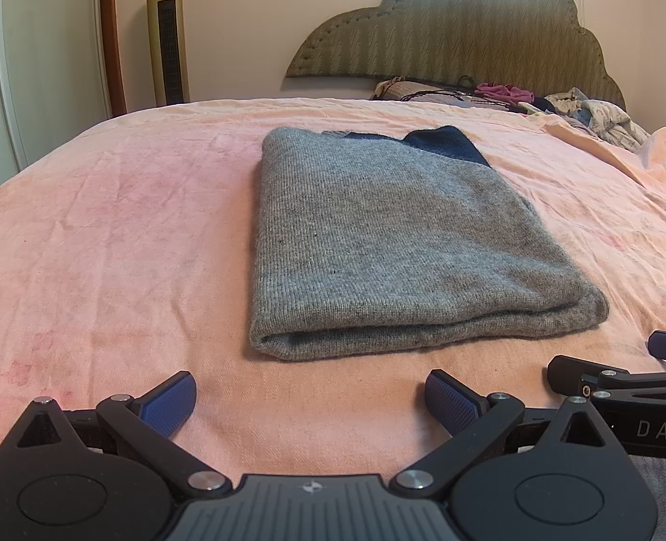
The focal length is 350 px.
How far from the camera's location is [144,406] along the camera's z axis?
0.095 metres

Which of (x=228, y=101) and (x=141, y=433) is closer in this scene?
(x=141, y=433)

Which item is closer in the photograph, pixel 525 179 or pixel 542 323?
pixel 542 323

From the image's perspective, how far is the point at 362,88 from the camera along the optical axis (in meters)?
1.329

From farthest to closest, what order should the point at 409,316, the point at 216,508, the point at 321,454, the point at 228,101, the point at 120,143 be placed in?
the point at 228,101 > the point at 120,143 > the point at 409,316 > the point at 321,454 > the point at 216,508

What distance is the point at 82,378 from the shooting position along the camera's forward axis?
0.137m

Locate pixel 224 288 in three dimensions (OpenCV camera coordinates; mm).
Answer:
(-63, 10, 199)

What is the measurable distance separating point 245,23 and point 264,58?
17.0 centimetres

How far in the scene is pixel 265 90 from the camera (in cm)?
127.3

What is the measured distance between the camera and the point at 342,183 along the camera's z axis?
23.0 centimetres

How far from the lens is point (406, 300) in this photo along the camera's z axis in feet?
0.553

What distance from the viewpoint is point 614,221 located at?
31.6 cm

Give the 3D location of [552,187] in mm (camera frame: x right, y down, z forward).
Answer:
(264, -102, 362)

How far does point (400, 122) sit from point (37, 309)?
1.735 ft

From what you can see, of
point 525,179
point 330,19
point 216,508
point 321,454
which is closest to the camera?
point 216,508

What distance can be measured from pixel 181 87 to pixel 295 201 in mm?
1124

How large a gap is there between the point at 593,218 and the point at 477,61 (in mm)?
1337

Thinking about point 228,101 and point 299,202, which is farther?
point 228,101

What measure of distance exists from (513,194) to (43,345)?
0.329 m

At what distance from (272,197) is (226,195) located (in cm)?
8.4

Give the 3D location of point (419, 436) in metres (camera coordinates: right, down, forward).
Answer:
(0.038, 0.070, 0.137)

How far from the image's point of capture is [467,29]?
118.2cm

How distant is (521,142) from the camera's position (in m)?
0.521
